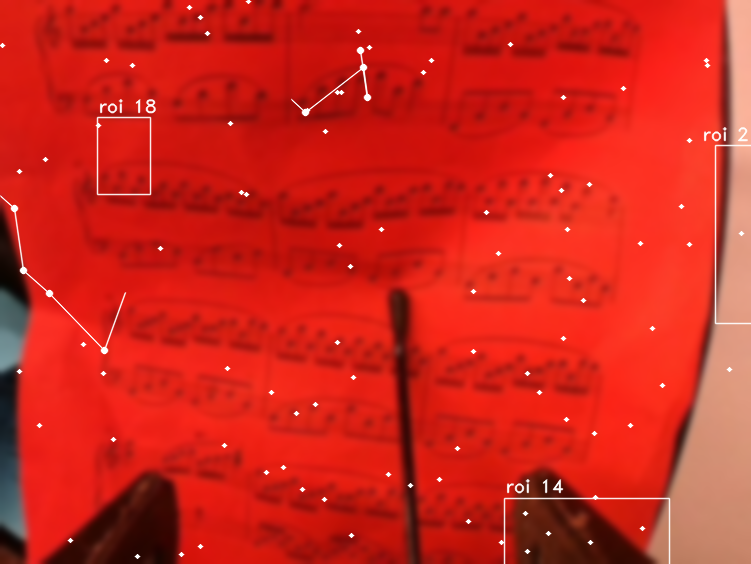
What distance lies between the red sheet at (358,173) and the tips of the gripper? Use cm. 7.8 cm
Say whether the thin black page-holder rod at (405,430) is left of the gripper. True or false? False
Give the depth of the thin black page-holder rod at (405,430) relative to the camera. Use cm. 14.0 cm
